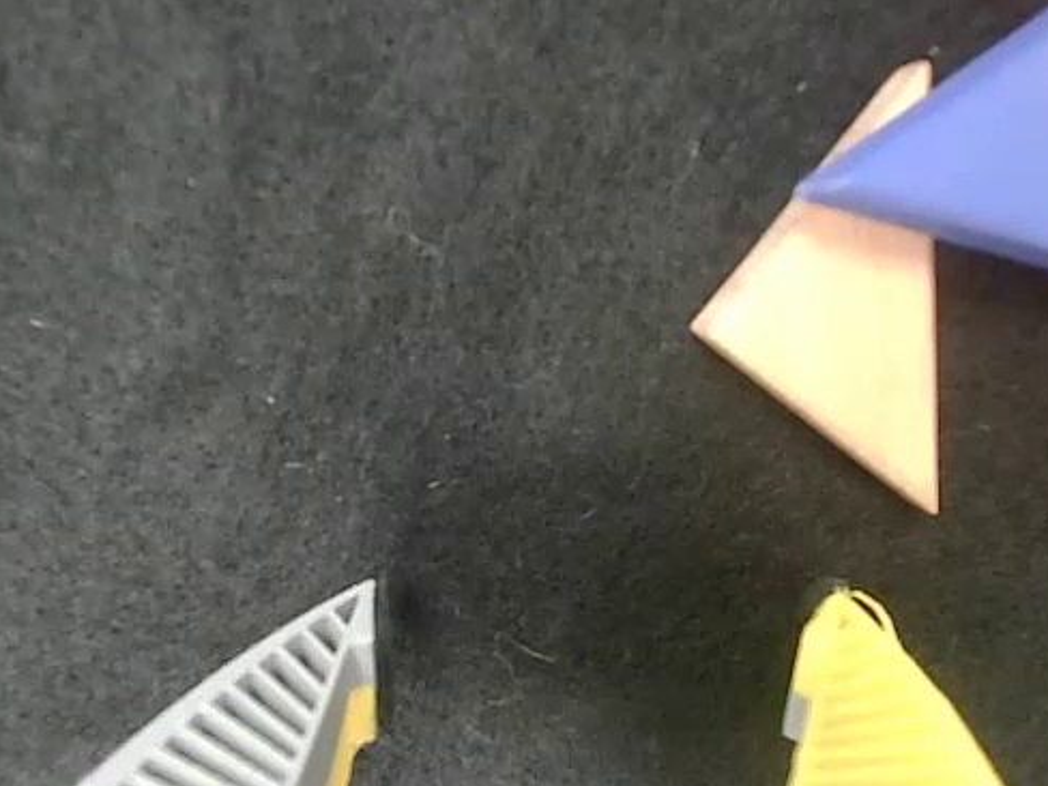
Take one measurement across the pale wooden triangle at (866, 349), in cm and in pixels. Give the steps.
Real size ≈ 2.1 cm
Endpoints: (810, 422), (930, 268)
Size in the image = √((930 - 810)² + (422 - 268)²) = 195 px
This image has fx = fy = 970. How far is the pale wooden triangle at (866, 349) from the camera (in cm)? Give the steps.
Distance = focal length · real size / size in the image = 970 · 2.1 / 195 = 10.4 cm
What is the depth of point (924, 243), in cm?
10.9
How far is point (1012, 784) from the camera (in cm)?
13.5
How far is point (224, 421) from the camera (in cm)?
12.3
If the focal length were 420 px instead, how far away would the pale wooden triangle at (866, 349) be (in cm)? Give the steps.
Distance = focal length · real size / size in the image = 420 · 2.1 / 195 = 4.5 cm
